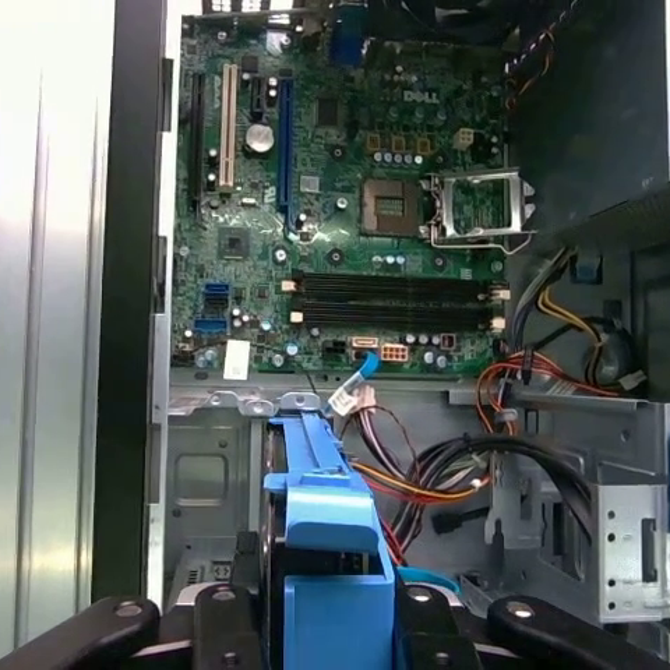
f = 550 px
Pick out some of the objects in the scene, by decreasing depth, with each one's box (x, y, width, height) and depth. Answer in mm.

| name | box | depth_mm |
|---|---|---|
| black cable bundle | [507, 248, 67, 104] | 387 |
| green motherboard | [172, 22, 333, 355] | 385 |
| black cable bundle | [391, 434, 202, 115] | 350 |

